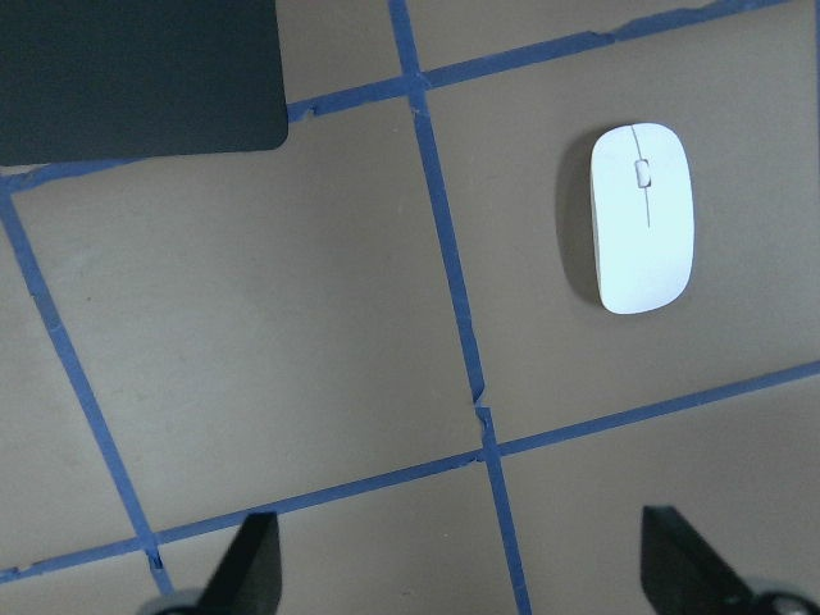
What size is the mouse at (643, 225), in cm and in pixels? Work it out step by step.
Actual size ≈ 11.2 cm
Opposite edges: (637, 123), (649, 310)
Size in the image = √((649 − 637)² + (310 − 123)²) = 187 px
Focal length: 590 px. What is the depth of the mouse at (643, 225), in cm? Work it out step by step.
Distance = focal length × actual size / size in the image = 590 × 11.2 / 187 = 35.3 cm
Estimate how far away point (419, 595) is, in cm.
43.2
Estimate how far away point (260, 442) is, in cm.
38.5
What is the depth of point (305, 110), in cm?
32.9
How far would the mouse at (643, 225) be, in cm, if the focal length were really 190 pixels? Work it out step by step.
Distance = focal length × actual size / size in the image = 190 × 11.2 / 187 = 11.4 cm
